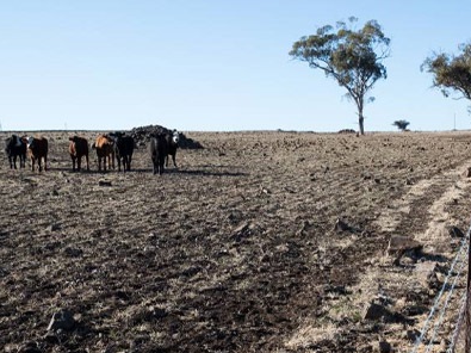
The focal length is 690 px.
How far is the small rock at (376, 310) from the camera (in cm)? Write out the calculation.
Edges: (364, 312), (388, 312)
Physical size: about 24.8 cm
Apparent size = 388 - 364 = 24 px
Depth = focal length * physical size / apparent size = 690 * 24.8 / 24 = 713.0 cm
